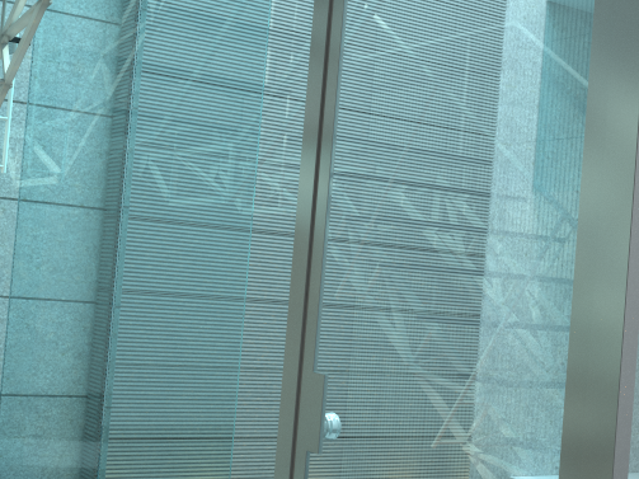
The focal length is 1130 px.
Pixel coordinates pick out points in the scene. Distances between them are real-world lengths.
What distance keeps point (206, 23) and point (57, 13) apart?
45.4 inches

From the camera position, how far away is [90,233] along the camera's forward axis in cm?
316

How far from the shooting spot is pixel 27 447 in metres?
3.46

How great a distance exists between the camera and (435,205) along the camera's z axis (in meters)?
1.79

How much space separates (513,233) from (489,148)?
0.15 m

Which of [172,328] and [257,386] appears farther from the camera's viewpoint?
[172,328]

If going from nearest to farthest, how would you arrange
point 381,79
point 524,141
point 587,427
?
point 587,427
point 524,141
point 381,79

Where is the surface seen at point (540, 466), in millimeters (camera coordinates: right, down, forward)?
(302, 311, 1522)

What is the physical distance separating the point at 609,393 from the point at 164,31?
1.75 metres

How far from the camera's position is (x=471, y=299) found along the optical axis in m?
1.68

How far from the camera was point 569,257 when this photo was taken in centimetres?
151

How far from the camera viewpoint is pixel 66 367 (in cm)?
322

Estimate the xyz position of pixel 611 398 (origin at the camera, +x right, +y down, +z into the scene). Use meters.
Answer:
(0.37, 0.20, 1.41)

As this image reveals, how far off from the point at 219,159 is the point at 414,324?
33.3 inches

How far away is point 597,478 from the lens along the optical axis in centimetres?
142

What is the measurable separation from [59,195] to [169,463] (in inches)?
45.5

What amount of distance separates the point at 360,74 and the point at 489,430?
717 millimetres

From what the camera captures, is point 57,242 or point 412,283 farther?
point 57,242

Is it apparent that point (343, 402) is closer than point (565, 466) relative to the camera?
No

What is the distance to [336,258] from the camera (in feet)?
6.66

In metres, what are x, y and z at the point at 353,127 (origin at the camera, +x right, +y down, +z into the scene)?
(0.06, -0.20, 2.02)

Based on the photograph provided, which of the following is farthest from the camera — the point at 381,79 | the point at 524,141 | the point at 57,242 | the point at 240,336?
the point at 57,242

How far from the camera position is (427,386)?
5.77 feet
